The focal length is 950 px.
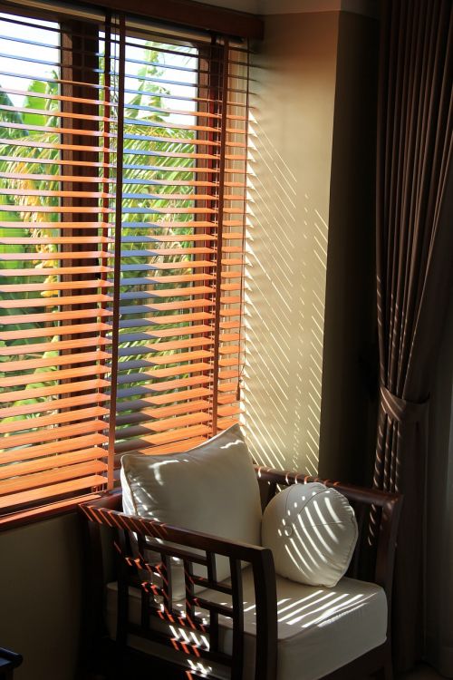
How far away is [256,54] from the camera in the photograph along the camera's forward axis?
11.7ft

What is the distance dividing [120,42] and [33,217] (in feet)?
2.08

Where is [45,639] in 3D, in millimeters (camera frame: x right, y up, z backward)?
(-568, -941, -2975)

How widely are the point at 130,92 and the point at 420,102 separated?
99 cm

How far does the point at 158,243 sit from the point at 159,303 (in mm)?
212

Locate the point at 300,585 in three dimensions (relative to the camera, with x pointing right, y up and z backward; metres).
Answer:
(0.23, -0.78, -3.00)

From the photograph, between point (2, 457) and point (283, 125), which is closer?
point (2, 457)

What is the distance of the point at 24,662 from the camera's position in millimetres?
2936

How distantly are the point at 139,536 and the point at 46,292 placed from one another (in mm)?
827

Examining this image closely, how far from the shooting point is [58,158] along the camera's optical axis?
10.1 feet

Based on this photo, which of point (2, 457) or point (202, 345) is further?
point (202, 345)

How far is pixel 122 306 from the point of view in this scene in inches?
127

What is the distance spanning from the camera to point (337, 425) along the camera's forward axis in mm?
3578

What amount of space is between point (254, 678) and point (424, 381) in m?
1.23

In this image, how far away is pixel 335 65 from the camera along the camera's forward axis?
131 inches

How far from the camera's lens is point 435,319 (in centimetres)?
329

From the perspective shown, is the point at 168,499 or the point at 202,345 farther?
the point at 202,345

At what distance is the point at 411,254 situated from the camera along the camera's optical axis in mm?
3303

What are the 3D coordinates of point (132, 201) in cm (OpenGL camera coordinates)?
(-32, 47, -325)

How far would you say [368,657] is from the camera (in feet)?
9.75

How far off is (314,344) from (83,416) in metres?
0.91
